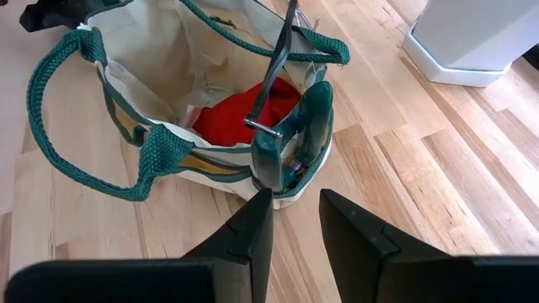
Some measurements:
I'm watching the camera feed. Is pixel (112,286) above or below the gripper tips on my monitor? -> below
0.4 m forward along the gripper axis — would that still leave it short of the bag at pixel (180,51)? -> no
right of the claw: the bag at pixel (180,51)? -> no
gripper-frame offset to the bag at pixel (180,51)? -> left: 0.097 m, then up: 0.055 m, then forward: 0.169 m
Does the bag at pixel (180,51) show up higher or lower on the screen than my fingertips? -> higher
